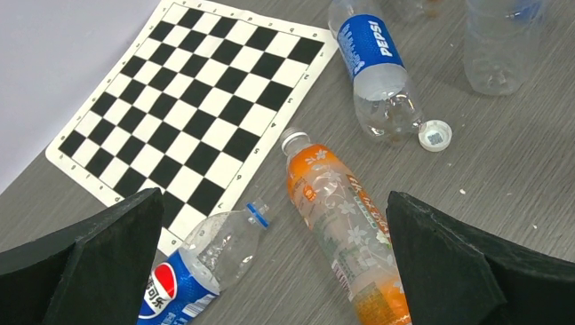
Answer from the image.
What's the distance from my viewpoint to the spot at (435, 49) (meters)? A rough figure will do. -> 0.43 meters
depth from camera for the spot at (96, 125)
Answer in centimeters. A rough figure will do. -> 56 centimeters
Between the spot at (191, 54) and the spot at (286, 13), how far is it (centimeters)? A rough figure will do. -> 15 centimeters
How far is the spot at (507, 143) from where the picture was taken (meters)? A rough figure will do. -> 0.36 meters
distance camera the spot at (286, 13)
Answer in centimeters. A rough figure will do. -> 53 centimeters
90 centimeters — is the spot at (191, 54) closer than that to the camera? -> Yes
